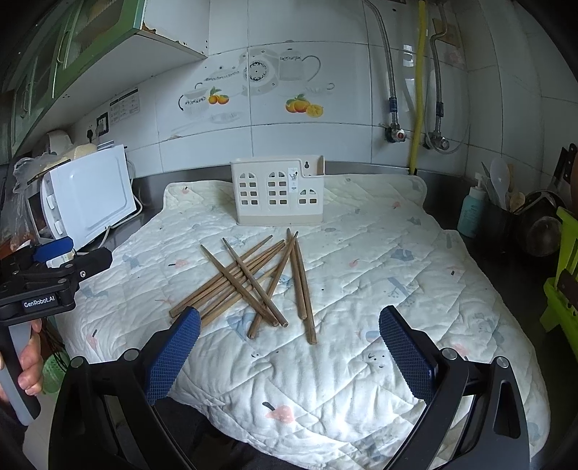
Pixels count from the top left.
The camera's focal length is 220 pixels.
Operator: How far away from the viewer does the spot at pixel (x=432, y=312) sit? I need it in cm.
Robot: Roughly 23.2 cm.
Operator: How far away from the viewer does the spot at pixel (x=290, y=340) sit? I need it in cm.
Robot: Roughly 22.3 cm.
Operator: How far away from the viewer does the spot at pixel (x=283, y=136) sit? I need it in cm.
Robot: Roughly 55.4 cm.
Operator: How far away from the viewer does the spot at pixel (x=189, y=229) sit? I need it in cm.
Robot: Roughly 48.5 cm.
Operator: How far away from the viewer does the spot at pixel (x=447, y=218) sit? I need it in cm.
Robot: Roughly 50.4 cm.
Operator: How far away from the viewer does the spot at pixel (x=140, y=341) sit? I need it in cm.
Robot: Roughly 21.0 cm.
